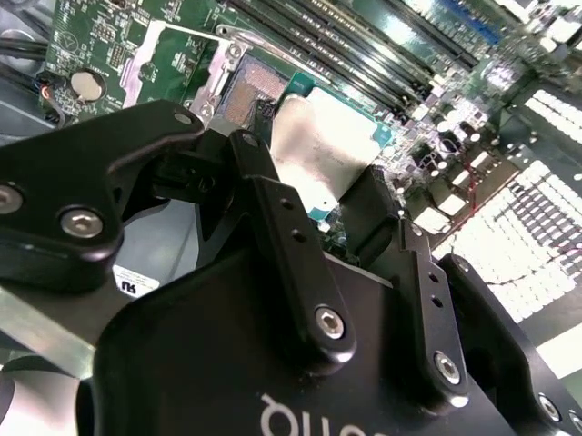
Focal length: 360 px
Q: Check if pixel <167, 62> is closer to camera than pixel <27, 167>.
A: no
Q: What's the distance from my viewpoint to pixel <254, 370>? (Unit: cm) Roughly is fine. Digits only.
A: 6
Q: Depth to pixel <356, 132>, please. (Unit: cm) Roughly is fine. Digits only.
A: 14
